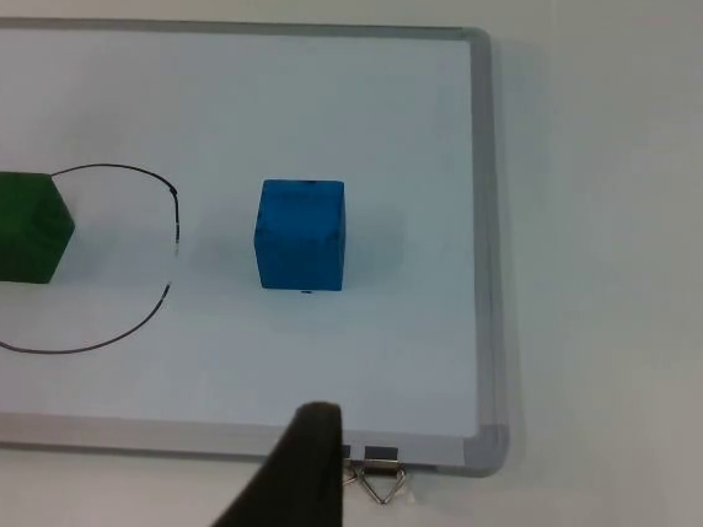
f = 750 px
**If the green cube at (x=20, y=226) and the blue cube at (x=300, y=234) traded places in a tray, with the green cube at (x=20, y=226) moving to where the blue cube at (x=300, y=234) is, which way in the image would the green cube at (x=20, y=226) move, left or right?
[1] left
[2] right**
[2]

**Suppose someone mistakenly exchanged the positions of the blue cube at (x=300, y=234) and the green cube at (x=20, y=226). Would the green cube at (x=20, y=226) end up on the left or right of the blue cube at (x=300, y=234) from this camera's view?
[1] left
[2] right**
[2]

